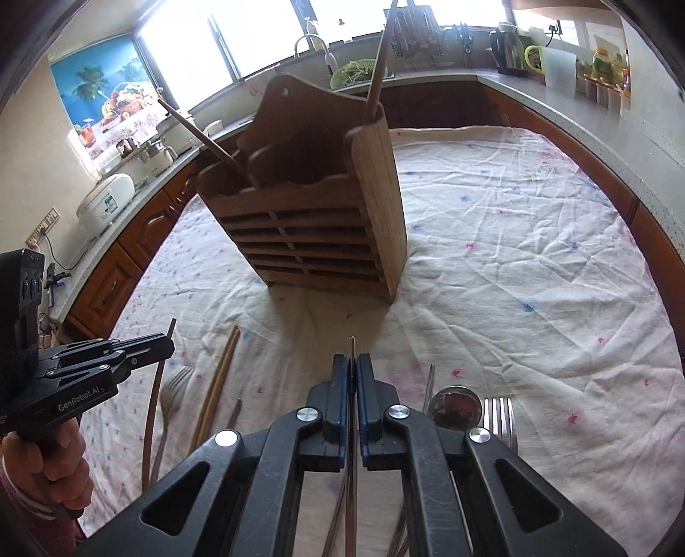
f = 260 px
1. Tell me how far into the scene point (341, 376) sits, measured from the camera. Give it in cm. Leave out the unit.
9.6
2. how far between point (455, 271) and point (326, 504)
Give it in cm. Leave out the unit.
20.9
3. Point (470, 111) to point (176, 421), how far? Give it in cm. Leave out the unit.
128.9
